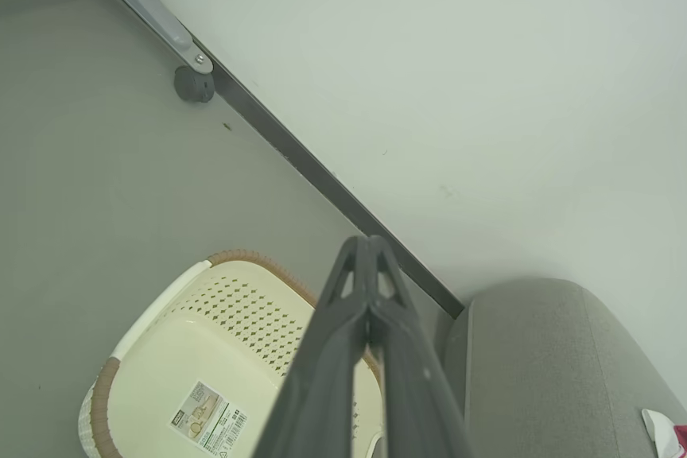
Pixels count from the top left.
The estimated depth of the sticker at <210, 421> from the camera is 45.3 centimeters.
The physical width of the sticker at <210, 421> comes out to 8.0 centimeters.
